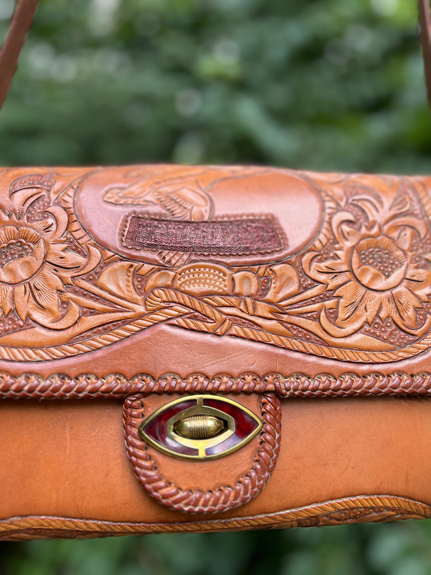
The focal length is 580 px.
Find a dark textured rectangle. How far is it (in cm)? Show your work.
Location: (204, 235)
Edge pixels: (125, 234), (281, 237)
Apparent span = √((281 - 125)² + (237 - 234)²) = 156 px
Physical span ≈ 6.7 cm
Distance from the camera = focal length × physical span / apparent span = 580 × 6.7 / 156 = 24.9 cm
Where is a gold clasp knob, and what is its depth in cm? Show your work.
Location: (198, 427)
Edge pixels: (173, 428), (224, 425)
Apparent span = √((224 - 173)² + (428 - 425)²) = 51 px
Physical span ≈ 2.0 cm
Distance from the camera = focal length × physical span / apparent span = 580 × 2.0 / 51 = 22.7 cm
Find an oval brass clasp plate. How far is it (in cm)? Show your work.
Location: (200, 428)
Edge pixels: (138, 431), (261, 424)
Apparent span = √((261 - 138)² + (431 - 424)²) = 123 px
Physical span ≈ 4.9 cm
Distance from the camera = focal length × physical span / apparent span = 580 × 4.9 / 123 = 23.1 cm
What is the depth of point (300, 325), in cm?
24.2
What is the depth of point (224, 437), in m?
0.233
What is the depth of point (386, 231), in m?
0.263
